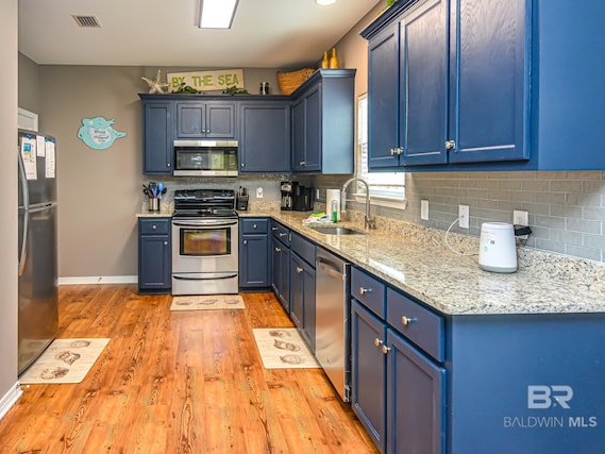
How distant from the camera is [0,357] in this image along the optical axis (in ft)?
9.59

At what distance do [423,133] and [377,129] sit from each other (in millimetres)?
649

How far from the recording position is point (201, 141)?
628 cm

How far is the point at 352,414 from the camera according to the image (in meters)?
2.98

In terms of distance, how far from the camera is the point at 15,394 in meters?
3.12

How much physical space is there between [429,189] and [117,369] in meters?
2.34

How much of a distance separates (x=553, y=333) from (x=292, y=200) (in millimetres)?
4992

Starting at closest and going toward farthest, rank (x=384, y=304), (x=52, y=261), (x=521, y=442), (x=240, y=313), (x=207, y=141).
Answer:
(x=521, y=442) → (x=384, y=304) → (x=52, y=261) → (x=240, y=313) → (x=207, y=141)

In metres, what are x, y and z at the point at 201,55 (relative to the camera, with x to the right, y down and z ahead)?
(-1.10, -1.87, 6.01)

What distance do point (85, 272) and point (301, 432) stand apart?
4688 millimetres

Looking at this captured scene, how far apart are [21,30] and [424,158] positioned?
4.21 metres

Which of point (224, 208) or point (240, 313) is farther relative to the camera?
point (224, 208)

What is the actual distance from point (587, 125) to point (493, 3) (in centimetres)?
55

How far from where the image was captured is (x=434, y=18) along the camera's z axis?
8.01 feet

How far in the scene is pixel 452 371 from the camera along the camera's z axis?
1.68m

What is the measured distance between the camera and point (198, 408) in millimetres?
3040

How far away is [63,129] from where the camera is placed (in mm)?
6448

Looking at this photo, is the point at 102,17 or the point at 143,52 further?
the point at 143,52

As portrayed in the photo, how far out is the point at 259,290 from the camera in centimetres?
617

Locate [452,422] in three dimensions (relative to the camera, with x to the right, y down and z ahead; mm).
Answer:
(454, 593, 1682)

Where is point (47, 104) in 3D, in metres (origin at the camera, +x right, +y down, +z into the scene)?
(-2.99, -1.43, 6.41)

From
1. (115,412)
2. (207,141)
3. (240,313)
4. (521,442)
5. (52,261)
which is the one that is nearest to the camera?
(521,442)
